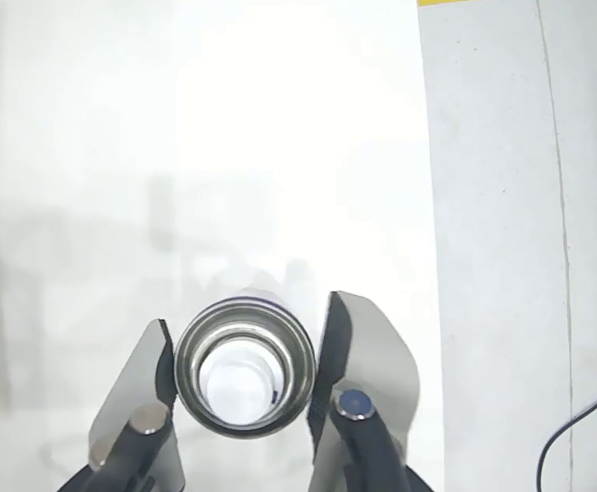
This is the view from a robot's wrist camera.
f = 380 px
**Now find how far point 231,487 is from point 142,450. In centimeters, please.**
16.6 cm

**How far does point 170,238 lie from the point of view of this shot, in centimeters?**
20.2 cm

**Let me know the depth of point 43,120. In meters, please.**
0.203 m

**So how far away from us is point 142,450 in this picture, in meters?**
0.068 m

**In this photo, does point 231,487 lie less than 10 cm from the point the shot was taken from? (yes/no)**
No

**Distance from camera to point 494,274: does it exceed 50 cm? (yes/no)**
Yes

